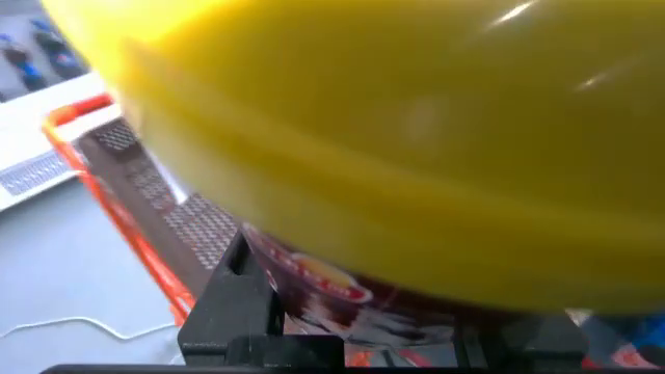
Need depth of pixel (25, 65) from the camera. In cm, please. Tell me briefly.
Seen from the camera, pixel (25, 65) lies at a depth of 134.7 centimeters.

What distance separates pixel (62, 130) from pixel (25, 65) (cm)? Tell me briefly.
A straight line from pixel (62, 130) to pixel (25, 65) would be 111.9 centimeters long.

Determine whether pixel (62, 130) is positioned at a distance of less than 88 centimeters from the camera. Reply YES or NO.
YES

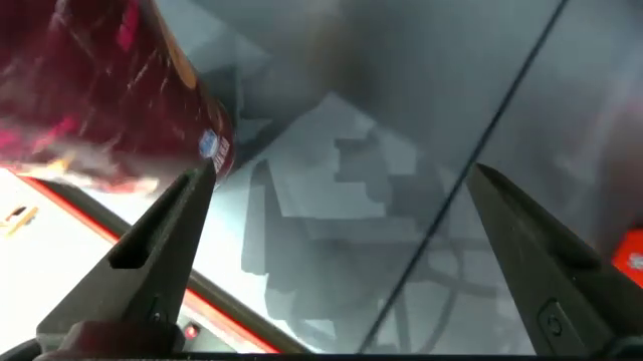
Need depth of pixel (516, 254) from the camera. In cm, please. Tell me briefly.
Seen from the camera, pixel (516, 254) lies at a depth of 9.4 centimeters.

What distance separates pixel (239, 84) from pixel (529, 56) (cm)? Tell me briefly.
A straight line from pixel (239, 84) to pixel (529, 56) would be 19.4 centimeters long.

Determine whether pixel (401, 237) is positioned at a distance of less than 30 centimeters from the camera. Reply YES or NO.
YES

